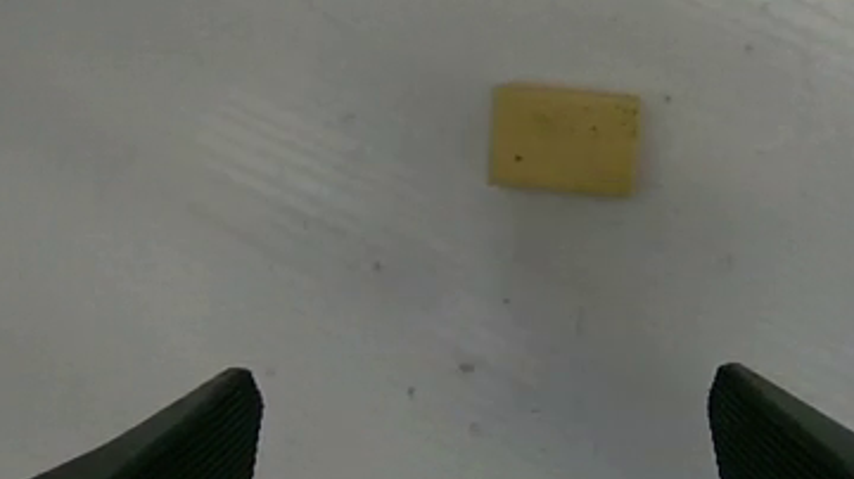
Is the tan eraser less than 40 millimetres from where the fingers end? no
